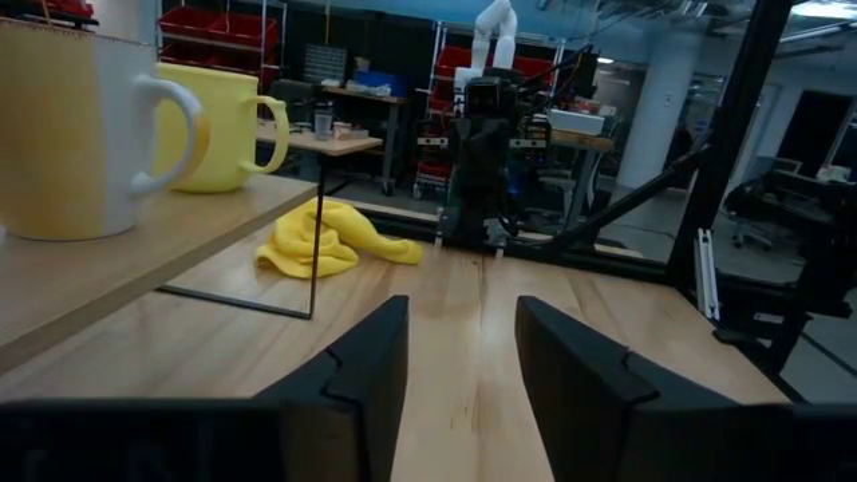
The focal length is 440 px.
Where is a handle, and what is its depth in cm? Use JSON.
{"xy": [158, 89], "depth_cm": 22.0}
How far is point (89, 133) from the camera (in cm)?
20.6
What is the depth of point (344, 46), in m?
3.652
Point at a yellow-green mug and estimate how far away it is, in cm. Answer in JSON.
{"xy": [224, 89], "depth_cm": 31.0}
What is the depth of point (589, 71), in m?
3.134
